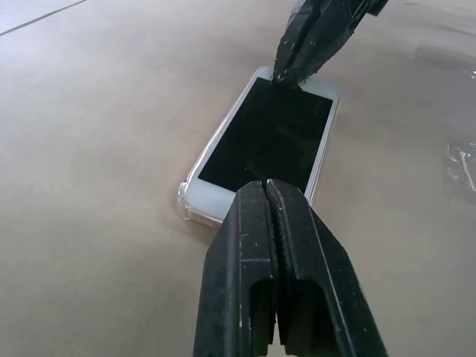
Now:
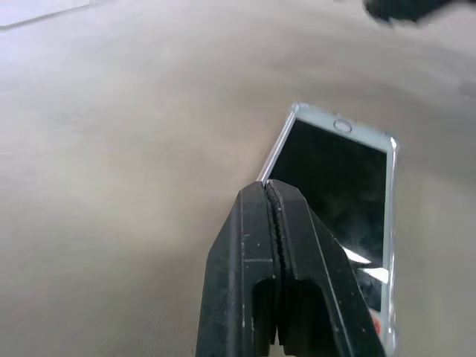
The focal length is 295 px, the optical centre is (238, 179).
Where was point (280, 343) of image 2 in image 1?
on the gripper
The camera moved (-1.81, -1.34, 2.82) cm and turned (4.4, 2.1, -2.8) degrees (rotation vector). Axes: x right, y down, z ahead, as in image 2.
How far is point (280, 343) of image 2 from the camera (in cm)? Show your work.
Same point in image 1: it moves with the camera, so can't triangulate
Depth ≈ 6.3 cm
